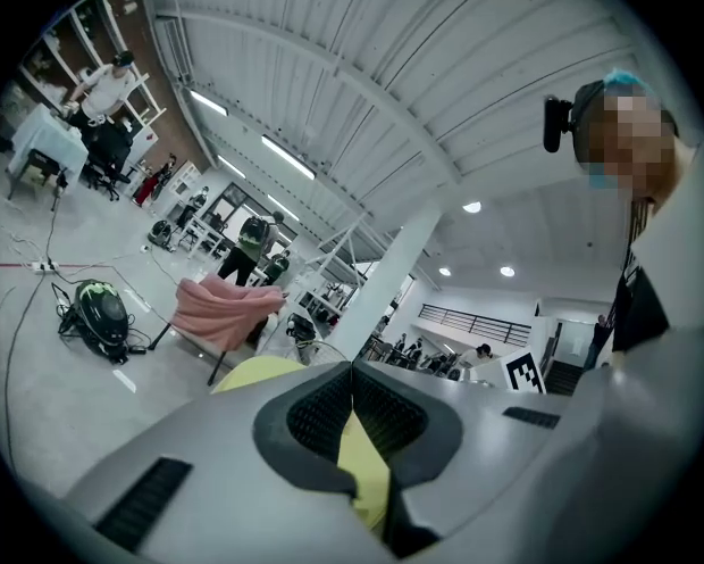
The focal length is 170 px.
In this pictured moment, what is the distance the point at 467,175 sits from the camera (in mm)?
1455

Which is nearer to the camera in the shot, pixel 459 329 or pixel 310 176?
pixel 310 176

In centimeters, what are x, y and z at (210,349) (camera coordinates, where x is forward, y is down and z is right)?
(126.7, 63.4, -130.3)

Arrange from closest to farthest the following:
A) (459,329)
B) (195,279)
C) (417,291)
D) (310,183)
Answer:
(195,279) → (310,183) → (459,329) → (417,291)

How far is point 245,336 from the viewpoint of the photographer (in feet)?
3.922

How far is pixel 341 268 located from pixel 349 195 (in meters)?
1.815

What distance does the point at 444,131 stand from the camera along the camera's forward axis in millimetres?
1225

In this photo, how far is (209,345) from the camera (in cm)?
131.1

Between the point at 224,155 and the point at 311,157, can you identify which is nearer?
the point at 311,157

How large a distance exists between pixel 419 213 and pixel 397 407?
7.057 ft

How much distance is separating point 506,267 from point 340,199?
595.3 centimetres

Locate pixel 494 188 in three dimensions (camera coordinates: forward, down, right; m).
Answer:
(1.241, -0.885, 1.361)

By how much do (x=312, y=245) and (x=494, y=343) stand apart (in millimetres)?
7162

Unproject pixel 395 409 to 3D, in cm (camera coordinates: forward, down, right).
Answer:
(6.8, 5.9, 2.0)

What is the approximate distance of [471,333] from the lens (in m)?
5.587

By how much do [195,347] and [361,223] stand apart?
1.995m

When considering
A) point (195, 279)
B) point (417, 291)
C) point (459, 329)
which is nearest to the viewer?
point (195, 279)

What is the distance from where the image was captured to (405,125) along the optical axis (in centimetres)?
123.1

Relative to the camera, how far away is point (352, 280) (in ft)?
7.210

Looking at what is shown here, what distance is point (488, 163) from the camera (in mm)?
1219

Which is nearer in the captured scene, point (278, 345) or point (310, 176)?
point (278, 345)

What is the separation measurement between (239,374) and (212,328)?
851 millimetres

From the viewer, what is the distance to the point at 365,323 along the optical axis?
1585 millimetres
